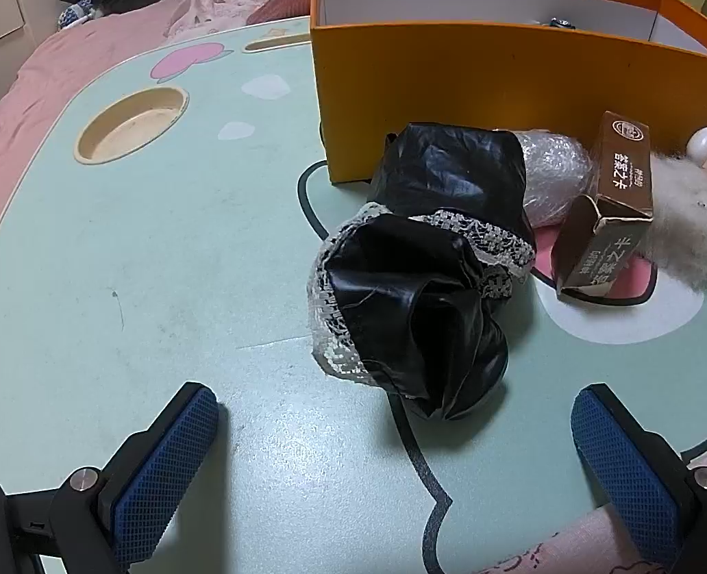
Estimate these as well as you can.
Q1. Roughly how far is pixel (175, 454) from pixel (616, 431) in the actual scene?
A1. ~10.3cm

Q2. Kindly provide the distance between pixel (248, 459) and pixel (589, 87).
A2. ~17.0cm

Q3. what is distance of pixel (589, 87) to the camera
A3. ~12.6cm

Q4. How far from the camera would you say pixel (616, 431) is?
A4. ~7.9cm

